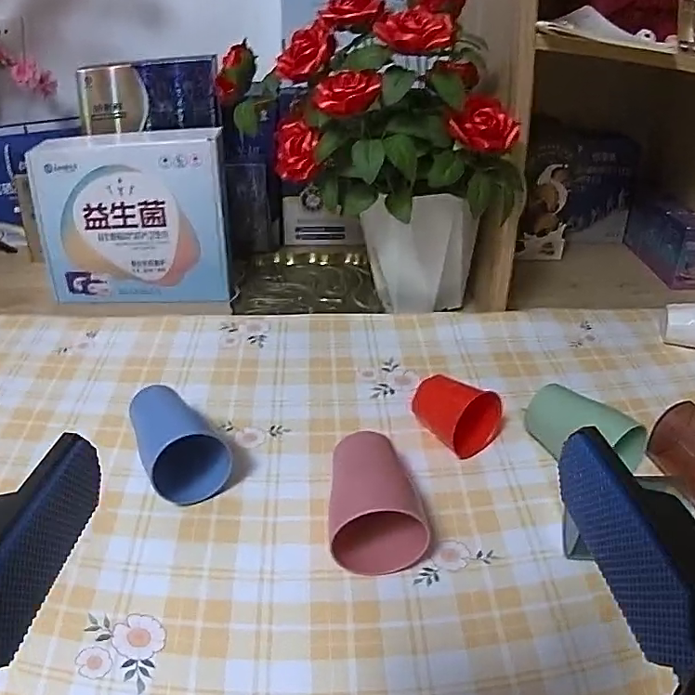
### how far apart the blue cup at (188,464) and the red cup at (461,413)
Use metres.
0.251 metres

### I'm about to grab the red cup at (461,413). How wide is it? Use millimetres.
55 millimetres

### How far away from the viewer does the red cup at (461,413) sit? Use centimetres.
51.1 centimetres

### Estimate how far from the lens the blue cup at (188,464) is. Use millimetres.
463 millimetres

